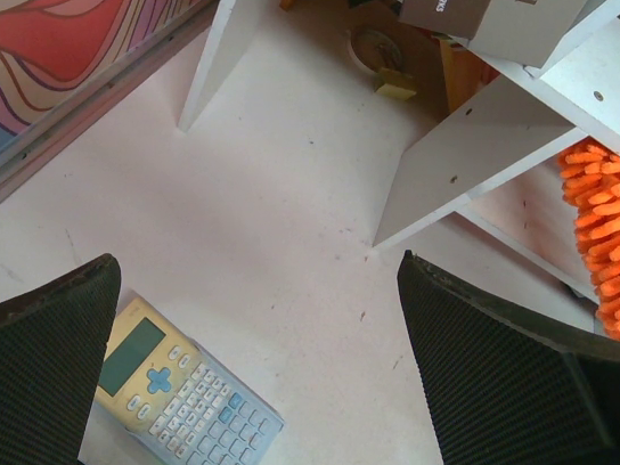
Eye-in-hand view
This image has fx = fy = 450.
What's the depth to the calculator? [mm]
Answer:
341 mm
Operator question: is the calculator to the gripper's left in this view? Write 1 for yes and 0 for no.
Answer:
1
